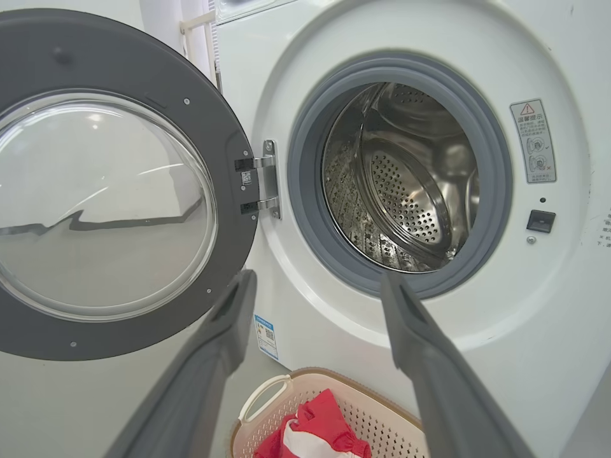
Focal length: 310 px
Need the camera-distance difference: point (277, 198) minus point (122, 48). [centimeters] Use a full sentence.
Measured from the camera, point (277, 198) sits behind point (122, 48) by 19.0 cm.
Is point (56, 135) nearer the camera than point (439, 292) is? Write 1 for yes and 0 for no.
1
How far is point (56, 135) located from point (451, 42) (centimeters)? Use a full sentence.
Between point (56, 135) and point (451, 42), the distance is 41.9 cm.
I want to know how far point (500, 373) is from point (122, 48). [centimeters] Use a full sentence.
A straight line from point (500, 373) to point (122, 48) would be 58.0 cm long.
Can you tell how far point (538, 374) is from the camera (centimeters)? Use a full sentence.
From the lens, point (538, 374) is about 33.3 cm away.
